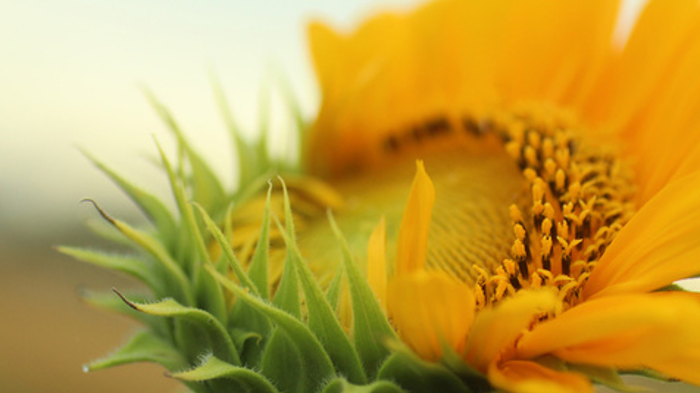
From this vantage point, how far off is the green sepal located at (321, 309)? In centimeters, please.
Around 22.5 cm
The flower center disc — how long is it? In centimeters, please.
Around 6.2 cm
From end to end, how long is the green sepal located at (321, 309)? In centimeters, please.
Around 3.4 cm
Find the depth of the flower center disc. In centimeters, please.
Around 27.1 cm
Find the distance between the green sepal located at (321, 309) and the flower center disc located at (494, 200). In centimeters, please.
Around 5.8 cm
